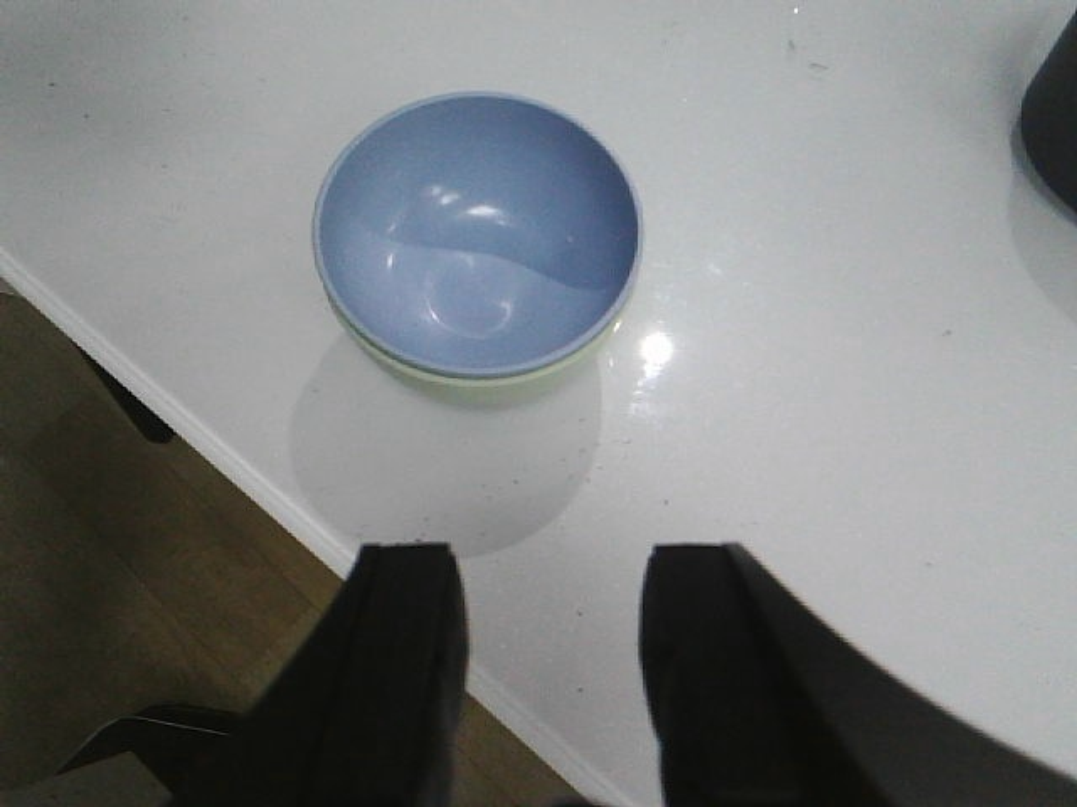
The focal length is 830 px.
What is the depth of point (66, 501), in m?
1.16
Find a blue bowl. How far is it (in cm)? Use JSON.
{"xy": [477, 219], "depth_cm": 40.1}
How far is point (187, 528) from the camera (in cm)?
114.2
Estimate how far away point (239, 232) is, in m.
0.43
